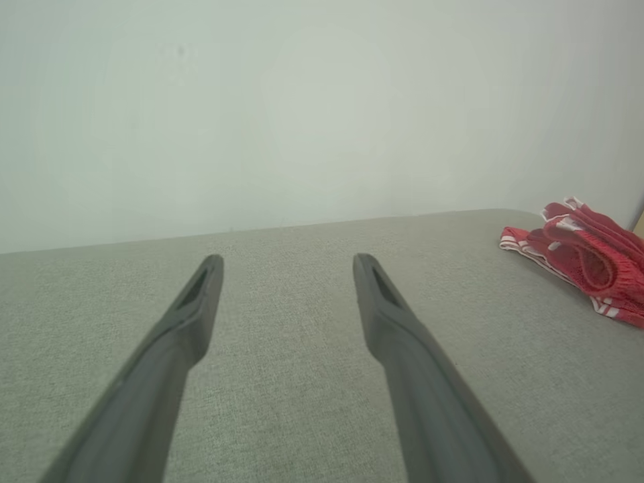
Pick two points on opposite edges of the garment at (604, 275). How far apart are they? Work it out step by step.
Real span ≈ 8.1 cm
Endpoints: (592, 301), (626, 229)
Span in the image = √((626 − 592)² + (301 − 229)²) = 80 px
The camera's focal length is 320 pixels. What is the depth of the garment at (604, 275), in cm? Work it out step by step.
Distance = focal length × real span ÷ span in the image = 320 × 8.1 ÷ 80 = 32.4 cm
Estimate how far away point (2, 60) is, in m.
0.45
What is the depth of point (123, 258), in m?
0.38
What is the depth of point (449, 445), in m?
0.06
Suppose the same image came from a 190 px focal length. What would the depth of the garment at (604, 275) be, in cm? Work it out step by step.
Distance = focal length × real span ÷ span in the image = 190 × 8.1 ÷ 80 = 19.2 cm
